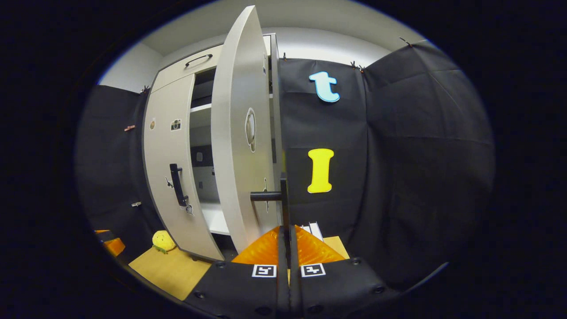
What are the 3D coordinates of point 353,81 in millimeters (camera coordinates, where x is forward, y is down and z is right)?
(804, -697, 518)

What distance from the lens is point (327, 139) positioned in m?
0.798

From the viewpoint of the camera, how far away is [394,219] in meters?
0.620

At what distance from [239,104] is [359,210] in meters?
1.129

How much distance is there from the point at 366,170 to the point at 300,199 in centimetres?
51.8

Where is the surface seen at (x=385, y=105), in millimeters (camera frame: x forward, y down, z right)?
(665, -420, 646)

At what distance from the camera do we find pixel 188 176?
24.2 centimetres

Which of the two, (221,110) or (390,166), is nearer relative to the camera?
(221,110)

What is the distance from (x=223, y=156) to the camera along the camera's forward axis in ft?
0.300

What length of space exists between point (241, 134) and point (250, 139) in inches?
0.93

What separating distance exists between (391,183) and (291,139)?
68.2 cm

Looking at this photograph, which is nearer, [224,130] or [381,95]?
[224,130]

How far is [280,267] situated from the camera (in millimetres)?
60

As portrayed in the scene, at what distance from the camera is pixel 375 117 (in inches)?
30.14

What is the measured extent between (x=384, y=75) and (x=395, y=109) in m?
0.316

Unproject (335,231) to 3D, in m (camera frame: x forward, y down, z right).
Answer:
(0.903, 0.590, 0.389)

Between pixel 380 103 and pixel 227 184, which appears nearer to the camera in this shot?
pixel 227 184

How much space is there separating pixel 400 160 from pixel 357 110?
47.3 cm

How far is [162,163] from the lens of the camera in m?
0.236

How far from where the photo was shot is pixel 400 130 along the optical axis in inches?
23.01

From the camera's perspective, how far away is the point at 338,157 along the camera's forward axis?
0.824 metres
